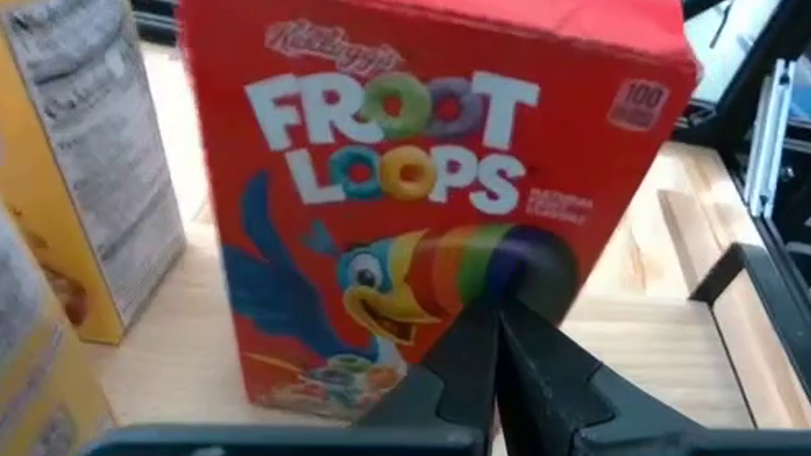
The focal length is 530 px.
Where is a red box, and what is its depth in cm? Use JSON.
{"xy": [444, 77], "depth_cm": 7.6}
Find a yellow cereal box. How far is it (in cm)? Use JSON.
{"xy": [28, 33], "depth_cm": 9.5}
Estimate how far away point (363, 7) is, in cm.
7.0
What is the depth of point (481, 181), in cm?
8.8
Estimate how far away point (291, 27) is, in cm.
7.3
